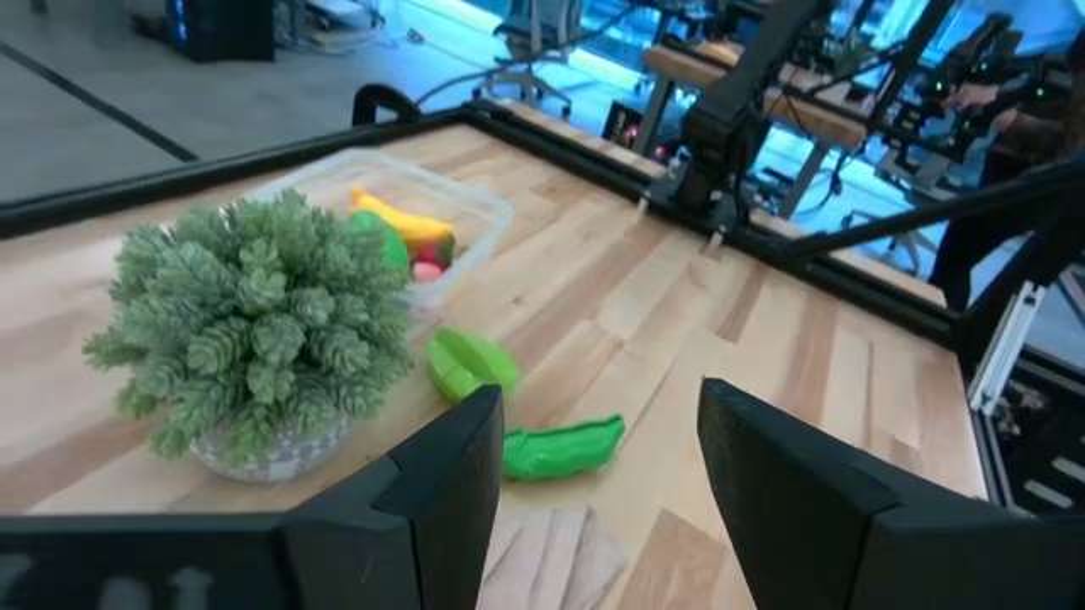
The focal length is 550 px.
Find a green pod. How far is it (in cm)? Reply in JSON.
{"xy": [560, 451], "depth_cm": 34.3}
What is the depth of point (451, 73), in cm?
389.5
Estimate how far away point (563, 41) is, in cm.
340.3
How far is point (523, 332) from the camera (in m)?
0.47
